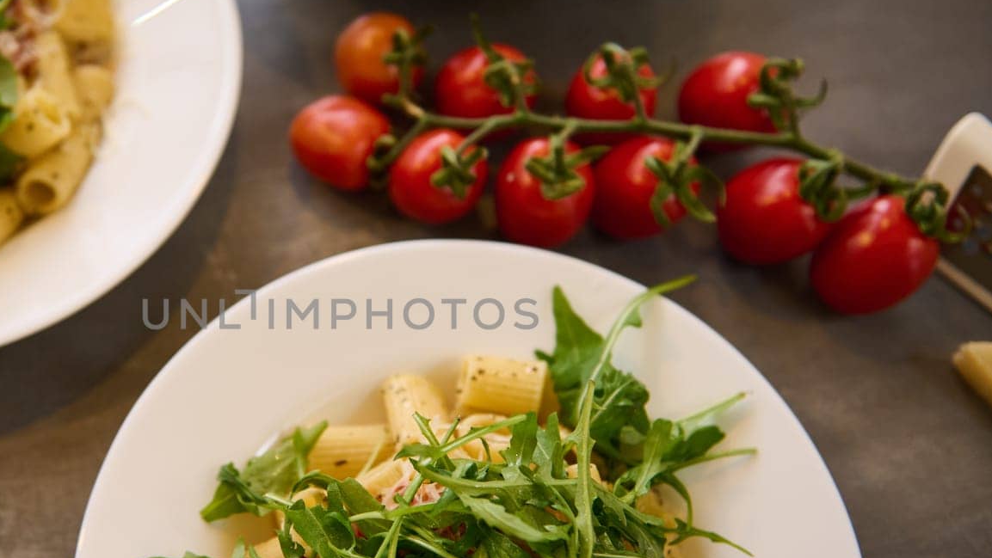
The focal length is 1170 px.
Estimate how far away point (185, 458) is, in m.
0.333
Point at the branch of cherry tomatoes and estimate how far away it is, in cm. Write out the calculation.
Pixel: (619, 156)
Edge pixels: (306, 107), (950, 228)
Size in pixels = sqrt((950 - 306)^2 + (228 - 107)^2) = 655 px
True size ≈ 22.4 cm
Distance from the camera = focal length * true size / size in pixels = 1170 * 22.4 / 655 = 40.0 cm
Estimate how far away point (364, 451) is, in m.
0.340
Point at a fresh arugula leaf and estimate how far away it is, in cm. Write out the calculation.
Pixel: (263, 476)
Edge pixels: (204, 519), (327, 426)
Size in pixels = sqrt((327 - 204)^2 + (519 - 426)^2) = 154 px
True size ≈ 4.4 cm
Distance from the camera = focal length * true size / size in pixels = 1170 * 4.4 / 154 = 33.4 cm
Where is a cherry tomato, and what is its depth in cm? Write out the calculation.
Pixel: (873, 258)
Edge pixels: (818, 294), (917, 228)
Size in pixels = sqrt((917 - 818)^2 + (294 - 228)^2) = 119 px
True size ≈ 4.0 cm
Distance from the camera = focal length * true size / size in pixels = 1170 * 4.0 / 119 = 39.3 cm
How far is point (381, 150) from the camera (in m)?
0.414
